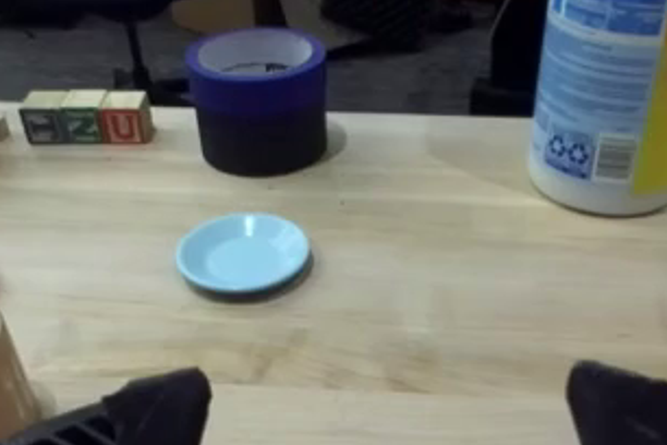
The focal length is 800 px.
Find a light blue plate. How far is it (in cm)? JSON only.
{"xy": [245, 254], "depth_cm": 48.8}
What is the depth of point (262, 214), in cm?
50.6
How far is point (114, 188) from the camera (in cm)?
55.5
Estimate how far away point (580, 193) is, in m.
0.517
